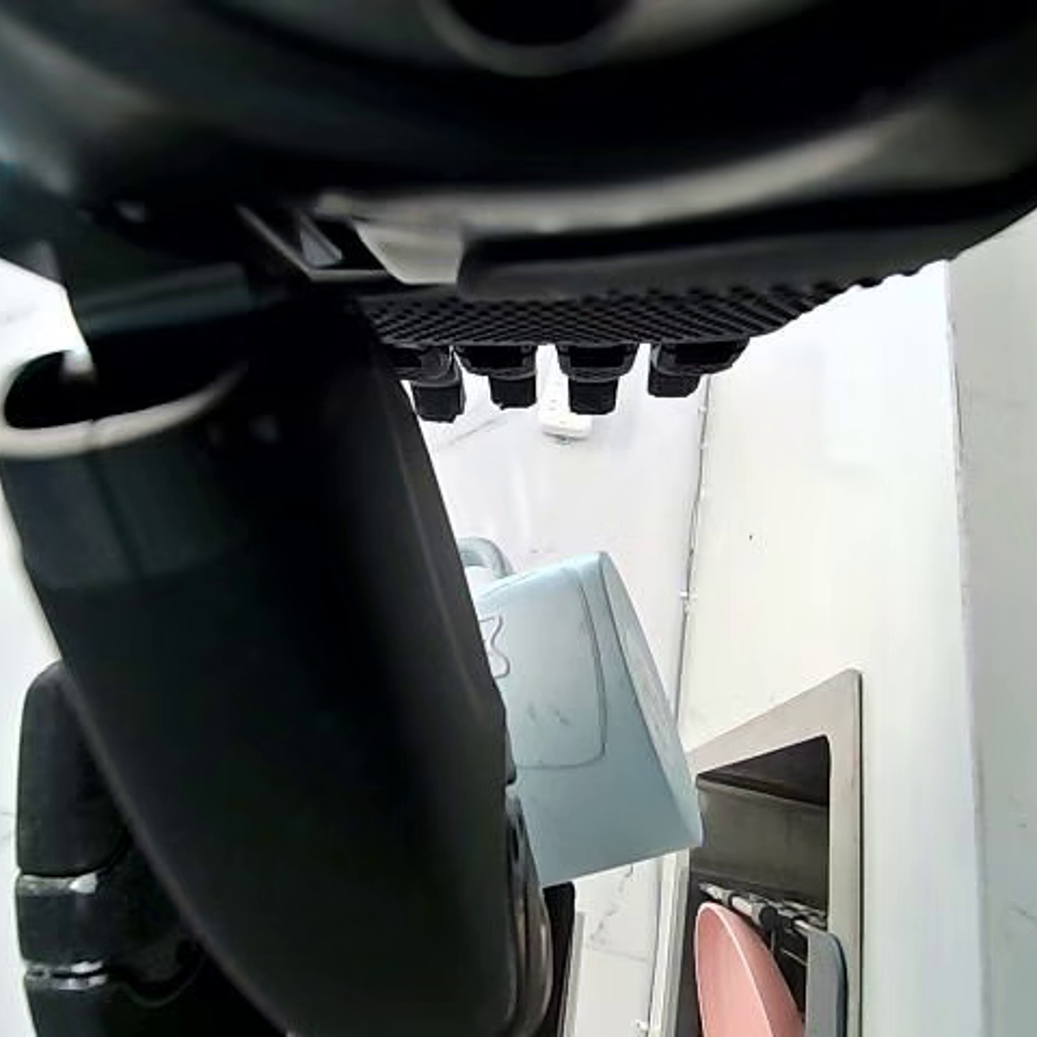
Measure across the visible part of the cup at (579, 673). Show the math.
True size ≈ 7.7 cm
Edge pixels: (553, 565), (626, 866)
Size in pixels = √((626 − 553)² + (866 − 565)²) = 310 px
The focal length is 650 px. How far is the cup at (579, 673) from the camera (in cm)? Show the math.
Depth = focal length × true size ÷ size in pixels = 650 × 7.7 ÷ 310 = 16.1 cm
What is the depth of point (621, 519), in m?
0.82
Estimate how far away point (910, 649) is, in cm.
24.3
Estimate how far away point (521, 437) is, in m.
0.88
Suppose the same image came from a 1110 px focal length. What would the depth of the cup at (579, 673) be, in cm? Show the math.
Depth = focal length × true size ÷ size in pixels = 1110 × 7.7 ÷ 310 = 27.6 cm
